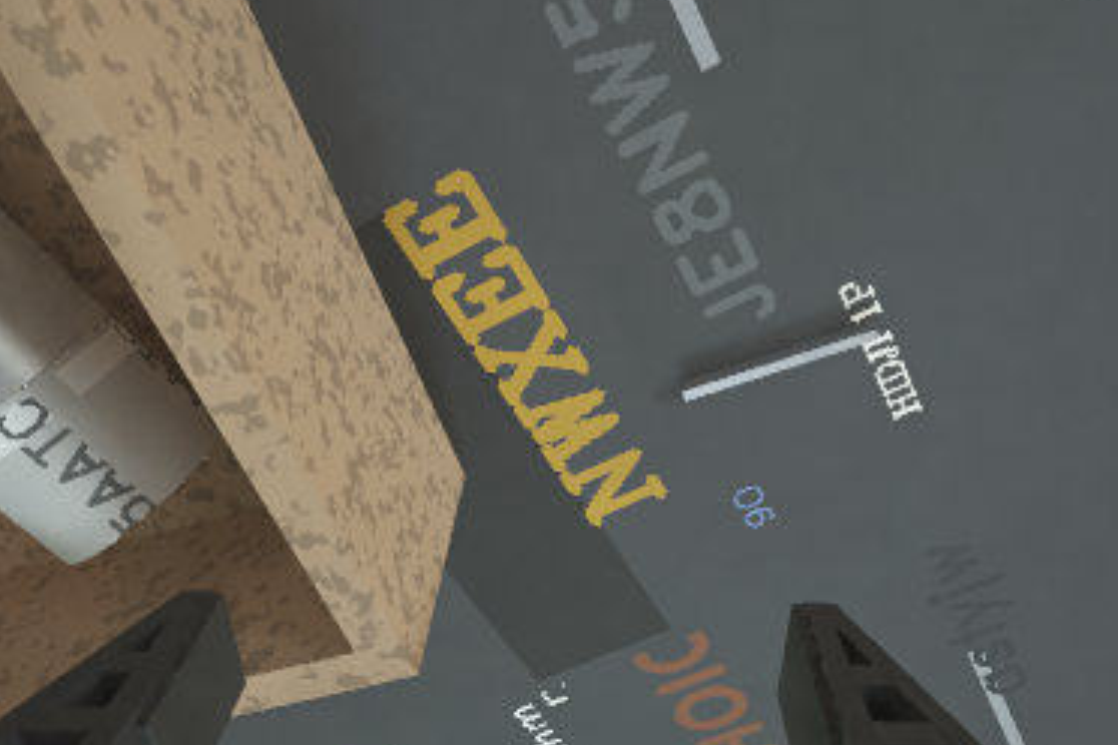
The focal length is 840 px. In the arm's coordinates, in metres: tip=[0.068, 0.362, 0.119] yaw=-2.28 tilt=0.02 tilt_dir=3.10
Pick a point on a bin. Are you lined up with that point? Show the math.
Bin: at (178, 148)
Spot straight below the gripper: (537, 412)
Error right in the picture ≈ -0.039 m
Error up in the picture ≈ 0.059 m
Picture right, in the arm's axes = (cos(yaw), sin(yaw)) = (cos(-2.28), sin(-2.28)) = (-0.651, -0.759)
Picture up, in the arm's axes = (-sin(yaw), cos(yaw)) = (0.759, -0.651)
Move = error right · picture right + error up · picture up = -0.039 · (-0.651, -0.759) + 0.059 · (0.759, -0.651) = (0.070, -0.009) m
Target = tip + move = (0.068, 0.362) + (0.070, -0.009) = (0.138, 0.353) m
Length of the move = √(0.070² + (-0.009)²) = 0.071 m
Lined up (within 0.02 m)? 0.071 ≥ 0.02, so no
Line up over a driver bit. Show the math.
Driver bit: at (779, 361)
Spot straight below the gripper: (537, 412)
Error right in the picture ≈ 0.045 m
Error up in the picture ≈ 0.014 m
Picture right, in the arm's axes = (cos(yaw), sin(yaw)) = (cos(-2.28), sin(-2.28)) = (-0.651, -0.759)
Picture up, in the arm's axes = (-sin(yaw), cos(yaw)) = (0.759, -0.651)
Move = error right · picture right + error up · picture up = 0.045 · (-0.651, -0.759) + 0.014 · (0.759, -0.651) = (-0.019, -0.043) m
Target = tip + move = (0.068, 0.362) + (-0.019, -0.043) = (0.049, 0.319) m
Length of the move = √((-0.019)² + (-0.043)²) = 0.047 m
Lined up before the move (within 0.02 m)? 0.047 ≥ 0.02, so no
